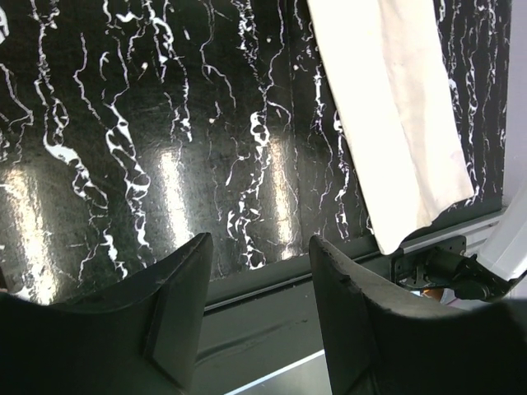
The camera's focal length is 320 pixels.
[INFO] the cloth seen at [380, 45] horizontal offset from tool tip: right 6.7 in
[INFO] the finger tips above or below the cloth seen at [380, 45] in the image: below
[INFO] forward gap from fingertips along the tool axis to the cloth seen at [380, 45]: 15.7 in
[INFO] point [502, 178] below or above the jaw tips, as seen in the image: above
